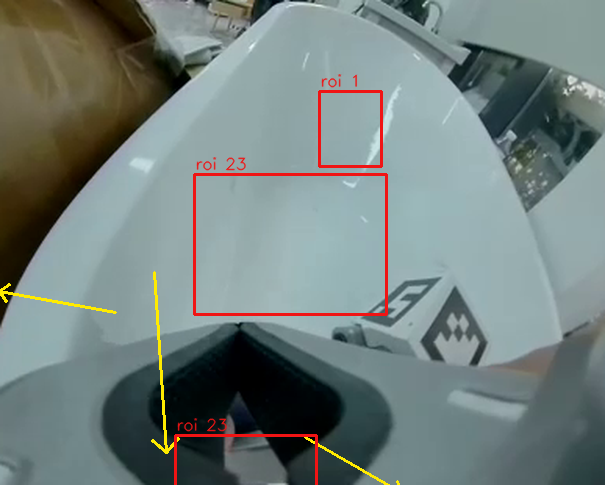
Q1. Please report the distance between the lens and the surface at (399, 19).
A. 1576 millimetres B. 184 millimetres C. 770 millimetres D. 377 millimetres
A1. C

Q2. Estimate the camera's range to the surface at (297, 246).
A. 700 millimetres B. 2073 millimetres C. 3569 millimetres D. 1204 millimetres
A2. A

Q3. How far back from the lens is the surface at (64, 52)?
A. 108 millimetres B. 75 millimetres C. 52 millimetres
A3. B

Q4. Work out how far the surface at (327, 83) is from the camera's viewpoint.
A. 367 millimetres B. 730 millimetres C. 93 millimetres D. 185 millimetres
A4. B

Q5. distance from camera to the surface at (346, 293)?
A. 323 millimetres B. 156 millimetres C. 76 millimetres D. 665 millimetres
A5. D

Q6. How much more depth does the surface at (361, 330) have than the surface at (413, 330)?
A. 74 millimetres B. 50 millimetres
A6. B

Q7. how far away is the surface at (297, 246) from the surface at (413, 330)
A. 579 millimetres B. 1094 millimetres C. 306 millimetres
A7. A

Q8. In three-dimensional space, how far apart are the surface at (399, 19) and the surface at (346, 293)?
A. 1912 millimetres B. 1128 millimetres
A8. B

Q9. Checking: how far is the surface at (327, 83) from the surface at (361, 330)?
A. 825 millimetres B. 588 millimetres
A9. A

